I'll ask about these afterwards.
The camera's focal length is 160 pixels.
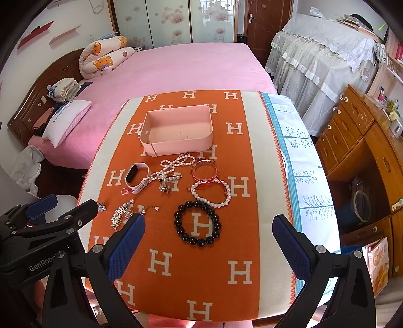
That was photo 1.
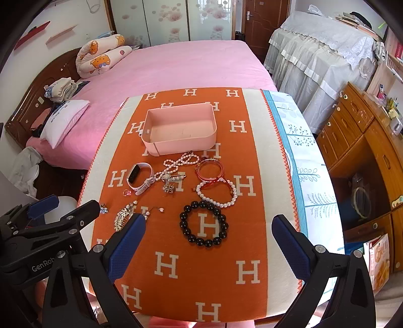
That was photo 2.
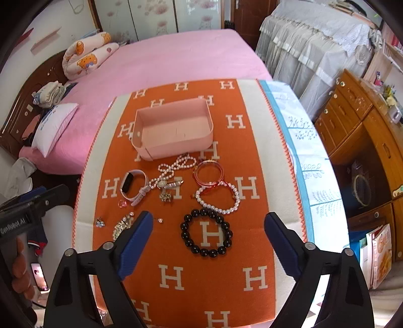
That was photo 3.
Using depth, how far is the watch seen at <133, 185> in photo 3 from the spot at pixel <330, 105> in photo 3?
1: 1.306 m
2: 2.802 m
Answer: 1
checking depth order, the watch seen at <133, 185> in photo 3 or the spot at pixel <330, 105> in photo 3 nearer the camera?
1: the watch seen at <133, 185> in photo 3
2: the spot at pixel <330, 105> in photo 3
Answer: 1
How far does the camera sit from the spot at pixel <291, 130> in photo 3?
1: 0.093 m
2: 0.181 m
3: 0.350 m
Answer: 3
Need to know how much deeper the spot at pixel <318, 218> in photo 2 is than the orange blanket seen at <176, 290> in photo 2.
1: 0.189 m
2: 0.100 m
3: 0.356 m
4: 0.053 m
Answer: 4
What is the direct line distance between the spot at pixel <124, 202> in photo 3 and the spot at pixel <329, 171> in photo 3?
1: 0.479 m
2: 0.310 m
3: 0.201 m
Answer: 1
